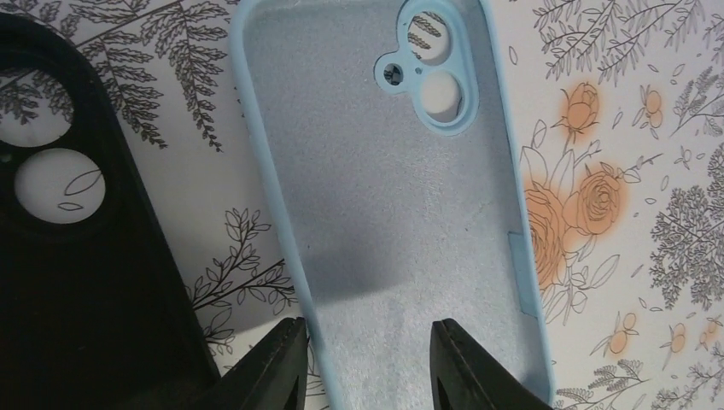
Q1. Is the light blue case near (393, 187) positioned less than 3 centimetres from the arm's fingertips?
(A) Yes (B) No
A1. B

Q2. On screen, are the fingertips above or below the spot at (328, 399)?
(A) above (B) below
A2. A

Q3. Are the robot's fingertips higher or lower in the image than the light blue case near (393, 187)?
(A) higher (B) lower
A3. B

